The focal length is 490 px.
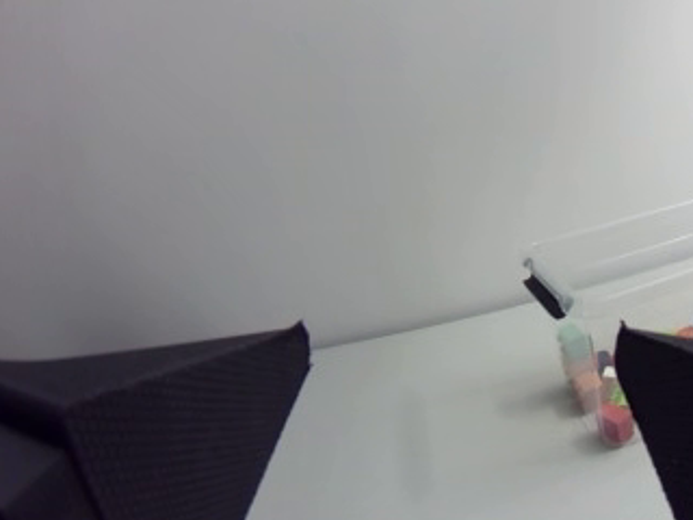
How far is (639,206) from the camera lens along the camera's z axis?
71.8cm

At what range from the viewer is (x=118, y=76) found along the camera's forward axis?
766mm

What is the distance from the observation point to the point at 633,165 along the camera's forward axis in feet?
2.295

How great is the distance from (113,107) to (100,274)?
30.8 cm

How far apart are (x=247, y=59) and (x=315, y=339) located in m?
0.477

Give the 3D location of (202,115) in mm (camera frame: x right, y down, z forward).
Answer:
(-246, -228, 766)

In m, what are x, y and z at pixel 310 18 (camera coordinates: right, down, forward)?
(-0.070, -0.370, 0.701)

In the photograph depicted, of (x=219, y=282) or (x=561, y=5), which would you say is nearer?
(x=561, y=5)

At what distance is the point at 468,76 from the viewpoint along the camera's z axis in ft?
2.285

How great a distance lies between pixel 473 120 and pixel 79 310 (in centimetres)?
83.9

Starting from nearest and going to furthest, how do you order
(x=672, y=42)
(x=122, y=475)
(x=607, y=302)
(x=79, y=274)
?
(x=122, y=475) < (x=607, y=302) < (x=672, y=42) < (x=79, y=274)

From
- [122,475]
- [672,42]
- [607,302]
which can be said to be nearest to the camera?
[122,475]

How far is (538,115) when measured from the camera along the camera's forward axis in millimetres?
699

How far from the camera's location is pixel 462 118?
2.348 feet

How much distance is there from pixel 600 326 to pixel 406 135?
1.546ft

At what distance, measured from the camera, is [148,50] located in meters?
0.747

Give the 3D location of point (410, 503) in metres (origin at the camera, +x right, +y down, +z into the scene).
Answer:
(0.050, 0.236, 0.431)

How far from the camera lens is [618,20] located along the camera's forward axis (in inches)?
24.98

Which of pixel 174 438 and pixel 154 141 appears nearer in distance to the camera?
pixel 174 438

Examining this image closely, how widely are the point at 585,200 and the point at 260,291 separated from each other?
0.567 metres

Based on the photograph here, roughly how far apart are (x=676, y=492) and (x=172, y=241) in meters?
0.851

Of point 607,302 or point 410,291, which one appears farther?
point 410,291

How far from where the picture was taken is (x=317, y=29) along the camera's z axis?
70.4cm
